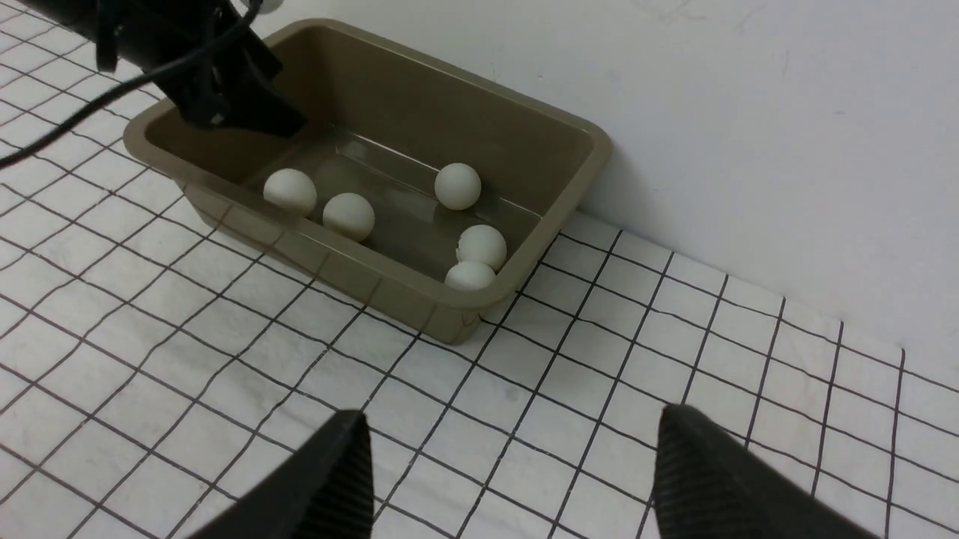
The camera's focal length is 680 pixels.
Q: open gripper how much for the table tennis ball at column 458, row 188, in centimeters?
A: 3.9cm
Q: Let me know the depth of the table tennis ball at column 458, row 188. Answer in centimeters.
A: 57.0cm
